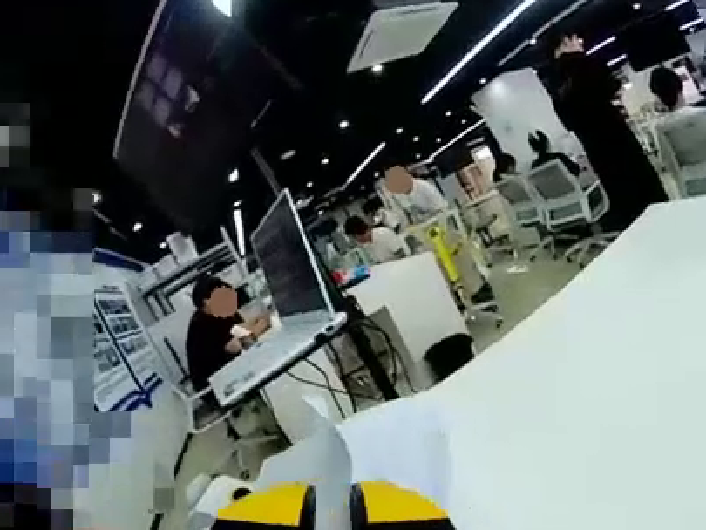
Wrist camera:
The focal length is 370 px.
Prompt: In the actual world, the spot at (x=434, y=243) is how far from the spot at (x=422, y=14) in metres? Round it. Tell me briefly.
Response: From the spot at (x=434, y=243) to the spot at (x=422, y=14) it is 2.1 meters.

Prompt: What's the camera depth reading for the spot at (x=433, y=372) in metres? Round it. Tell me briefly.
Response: Relative to the camera, the spot at (x=433, y=372) sits at a depth of 2.0 meters.

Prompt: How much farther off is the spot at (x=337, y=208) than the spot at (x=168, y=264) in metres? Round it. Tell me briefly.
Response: Relative to the spot at (x=168, y=264), the spot at (x=337, y=208) is further back by 0.8 meters.

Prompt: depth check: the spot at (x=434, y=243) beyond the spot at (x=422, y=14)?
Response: No

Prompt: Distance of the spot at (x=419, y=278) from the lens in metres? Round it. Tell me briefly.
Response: From the viewpoint of this photo, the spot at (x=419, y=278) is 2.0 meters away.

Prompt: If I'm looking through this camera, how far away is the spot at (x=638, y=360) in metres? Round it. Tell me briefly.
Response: The spot at (x=638, y=360) has a depth from the camera of 0.3 meters.

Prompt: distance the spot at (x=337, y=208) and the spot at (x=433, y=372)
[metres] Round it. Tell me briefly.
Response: Straight-line distance, the spot at (x=337, y=208) to the spot at (x=433, y=372): 3.6 meters.

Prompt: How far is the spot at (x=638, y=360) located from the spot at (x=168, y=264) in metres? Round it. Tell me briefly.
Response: The 3D distance between the spot at (x=638, y=360) and the spot at (x=168, y=264) comes to 4.9 meters.

